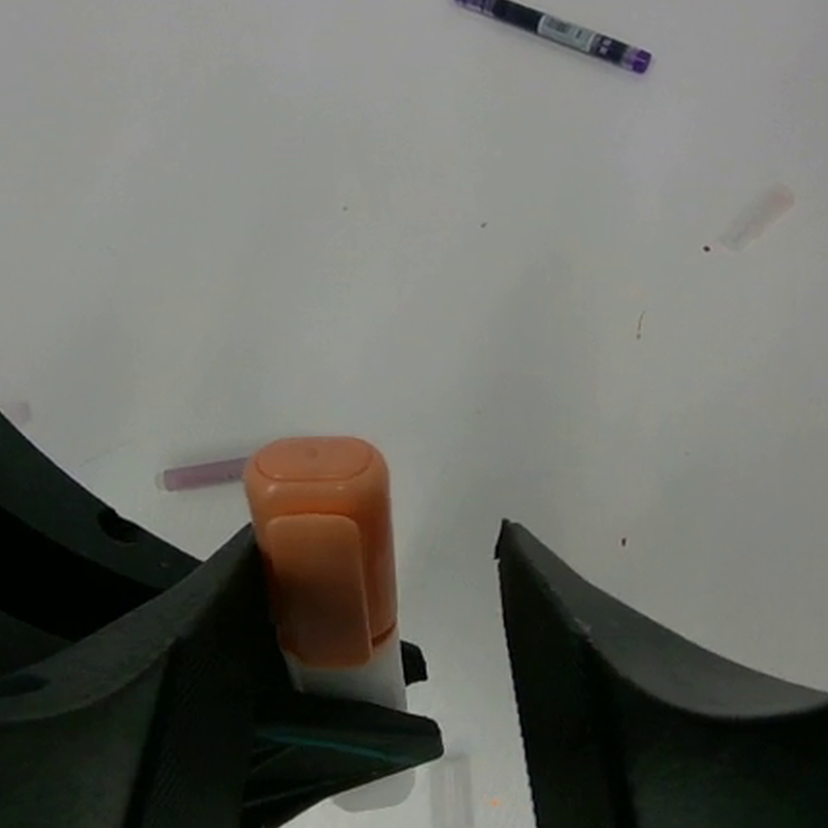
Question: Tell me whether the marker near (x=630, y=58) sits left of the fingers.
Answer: Nope.

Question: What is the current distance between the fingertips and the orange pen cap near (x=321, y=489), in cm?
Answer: 3.4

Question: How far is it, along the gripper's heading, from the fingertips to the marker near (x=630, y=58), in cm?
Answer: 29.1

